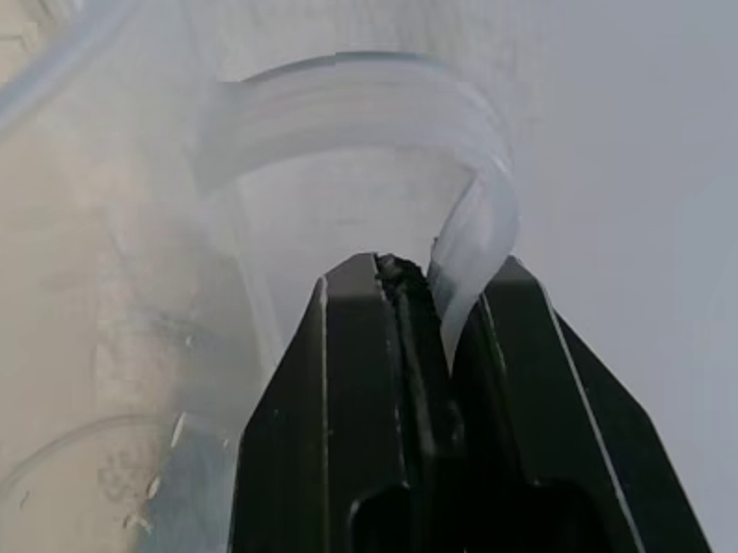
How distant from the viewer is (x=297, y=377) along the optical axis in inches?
2.56

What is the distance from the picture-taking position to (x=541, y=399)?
64 mm

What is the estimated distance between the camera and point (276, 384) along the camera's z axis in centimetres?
6.6

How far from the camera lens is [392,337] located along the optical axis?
0.068m

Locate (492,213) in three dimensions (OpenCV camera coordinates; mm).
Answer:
(12, -6, 72)

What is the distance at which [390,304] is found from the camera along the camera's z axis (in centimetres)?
7.2

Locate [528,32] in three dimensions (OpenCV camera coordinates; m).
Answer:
(0.134, -0.206, 0.629)

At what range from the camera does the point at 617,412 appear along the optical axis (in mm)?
65

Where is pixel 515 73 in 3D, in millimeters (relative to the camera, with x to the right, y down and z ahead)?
(125, -176, 643)

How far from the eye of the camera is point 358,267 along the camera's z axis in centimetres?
7.6

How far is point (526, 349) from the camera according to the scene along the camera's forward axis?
67 millimetres

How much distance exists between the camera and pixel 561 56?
24.78 inches
